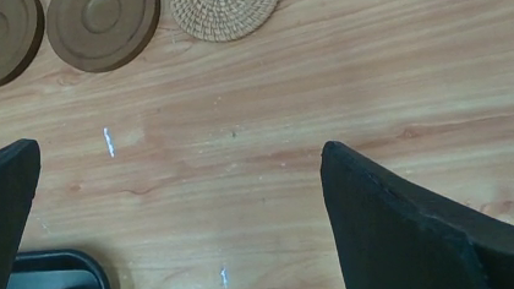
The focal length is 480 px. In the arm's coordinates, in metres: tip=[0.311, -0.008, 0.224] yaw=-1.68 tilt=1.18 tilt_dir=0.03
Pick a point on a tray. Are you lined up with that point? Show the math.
Tray: at (67, 272)
Where the gripper would land if lowered vertically: (282, 199)
Error right in the image: about -0.174 m
Error up in the image: about -0.053 m
Image right, in the arm's axes = (cos(yaw), sin(yaw)) = (cos(-1.68), sin(-1.68)) = (-0.109, -0.994)
Image up, in the arm's axes = (-sin(yaw), cos(yaw)) = (0.994, -0.109)
Move = error right * image right + error up * image up = -0.174 * (-0.109, -0.994) + (-0.053) * (0.994, -0.109) = (-0.034, 0.179) m
New position = tip + move = (0.311, -0.008) + (-0.034, 0.179) = (0.277, 0.171) m
Distance to move = sqrt((-0.034)^2 + 0.179^2) = 0.182 m
Lined up (within 0.02 m)? 0.182 >= 0.02, so no
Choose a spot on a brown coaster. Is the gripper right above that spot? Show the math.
Brown coaster: at (105, 7)
Where the gripper would land if lowered vertically: (282, 199)
Error right in the image: about -0.146 m
Error up in the image: about 0.168 m
Image right, in the arm's axes = (cos(yaw), sin(yaw)) = (cos(-1.68), sin(-1.68)) = (-0.109, -0.994)
Image up, in the arm's axes = (-sin(yaw), cos(yaw)) = (0.994, -0.109)
Move = error right * image right + error up * image up = -0.146 * (-0.109, -0.994) + 0.168 * (0.994, -0.109) = (0.183, 0.127) m
New position = tip + move = (0.311, -0.008) + (0.183, 0.127) = (0.494, 0.119) m
Distance to move = sqrt(0.183^2 + 0.127^2) = 0.223 m
Lined up (within 0.02 m)? 0.223 >= 0.02, so no
